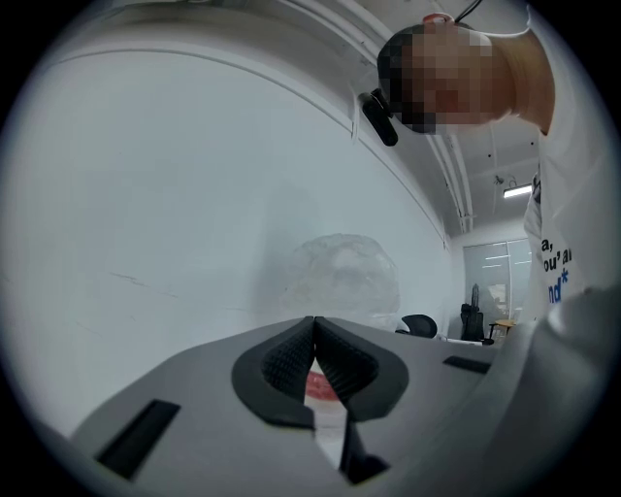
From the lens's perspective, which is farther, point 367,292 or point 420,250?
point 420,250

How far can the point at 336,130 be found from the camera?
0.665 metres

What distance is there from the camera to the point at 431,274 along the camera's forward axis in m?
1.293

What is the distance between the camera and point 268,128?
1.432 ft

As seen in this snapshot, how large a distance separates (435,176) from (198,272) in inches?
111.71

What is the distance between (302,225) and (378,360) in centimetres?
43.5

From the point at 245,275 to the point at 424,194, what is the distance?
84.98 inches

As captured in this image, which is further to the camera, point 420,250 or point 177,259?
point 420,250

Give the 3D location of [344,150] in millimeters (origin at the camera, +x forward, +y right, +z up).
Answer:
(670, 171, 493)

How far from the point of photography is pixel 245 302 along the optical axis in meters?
0.339

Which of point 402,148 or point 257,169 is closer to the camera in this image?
point 257,169

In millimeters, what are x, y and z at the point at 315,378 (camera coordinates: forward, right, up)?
(191, 6, -217)

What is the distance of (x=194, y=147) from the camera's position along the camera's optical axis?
0.298m

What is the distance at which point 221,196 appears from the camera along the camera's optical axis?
0.340 meters

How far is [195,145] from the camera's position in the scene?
29.9 cm

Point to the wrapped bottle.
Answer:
(340, 277)

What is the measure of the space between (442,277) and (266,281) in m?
2.480

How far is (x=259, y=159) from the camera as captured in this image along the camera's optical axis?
0.410 m
